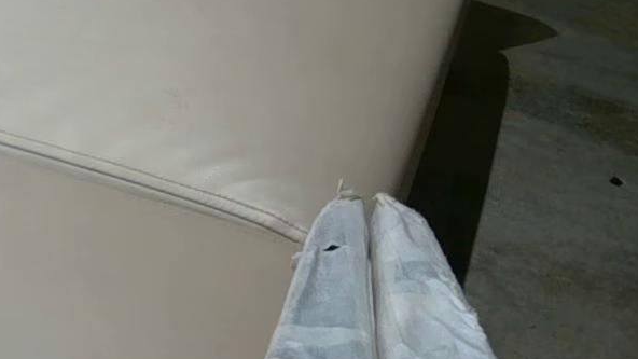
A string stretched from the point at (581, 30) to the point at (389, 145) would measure 105.6 centimeters.
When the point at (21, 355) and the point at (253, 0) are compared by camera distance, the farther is the point at (253, 0).
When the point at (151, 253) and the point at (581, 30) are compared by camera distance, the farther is the point at (581, 30).
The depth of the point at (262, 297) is 35.6 centimeters.
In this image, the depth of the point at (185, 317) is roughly 34.0 centimeters.
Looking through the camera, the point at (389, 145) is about 45.4 centimeters away.
